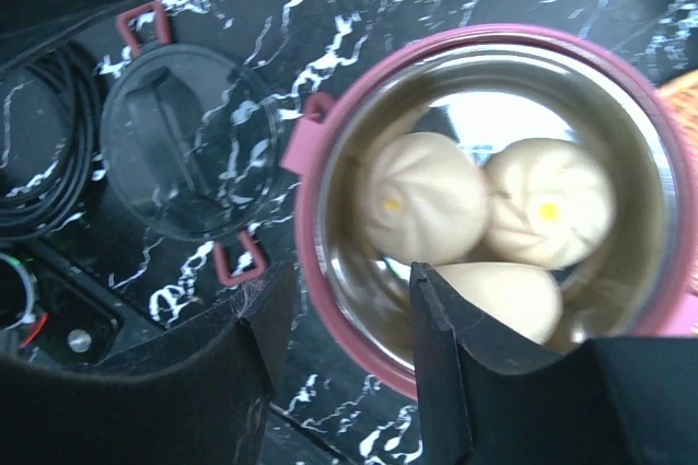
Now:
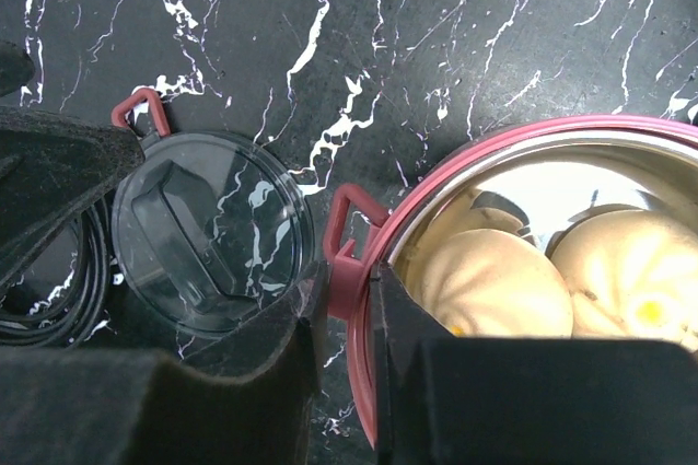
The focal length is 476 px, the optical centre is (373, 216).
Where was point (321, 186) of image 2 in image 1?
[300, 113]
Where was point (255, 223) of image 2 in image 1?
[235, 139]
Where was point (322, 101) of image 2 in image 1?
[312, 35]
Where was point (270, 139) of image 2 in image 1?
[261, 63]
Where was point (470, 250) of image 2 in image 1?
[414, 142]
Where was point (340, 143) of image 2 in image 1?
[324, 76]
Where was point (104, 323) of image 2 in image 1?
[78, 215]
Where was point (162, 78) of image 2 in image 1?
out of view
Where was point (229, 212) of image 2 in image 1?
[212, 125]
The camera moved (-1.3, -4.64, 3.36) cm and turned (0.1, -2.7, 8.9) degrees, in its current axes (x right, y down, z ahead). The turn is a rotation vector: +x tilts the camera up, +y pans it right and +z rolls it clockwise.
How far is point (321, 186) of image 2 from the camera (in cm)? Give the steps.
In image 1: (300, 113)
Lens distortion: small
Corrected for the turn = (300, 113) rotated by (-0.1, 2.7, -8.9) degrees = (308, 125)
Shift in y = 125 - 186 = -61 px
Pixels from centre = 125 - 216 = -91 px
Depth = (focal length * move down - pixels from centre * move ahead) / shift = (476 * (-4.64) - (-91) * 3.36) / (-61) = (-2208.64 - (-305.76)) / (-61) = -1902.88 / (-61) = 31.2 cm
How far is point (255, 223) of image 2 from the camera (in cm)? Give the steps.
In image 1: (235, 139)
Lens distortion: small
Corrected for the turn = (235, 139) rotated by (-0.1, 2.7, -8.9) degrees = (249, 161)
Shift in y = 161 - 223 = -62 px
Pixels from centre = 161 - 216 = -55 px
Depth = (focal length * move down - pixels from centre * move ahead) / shift = (476 * (-4.64) - (-55) * 3.36) / (-62) = (-2208.64 - (-184.8)) / (-62) = -2023.84 / (-62) = 32.6 cm
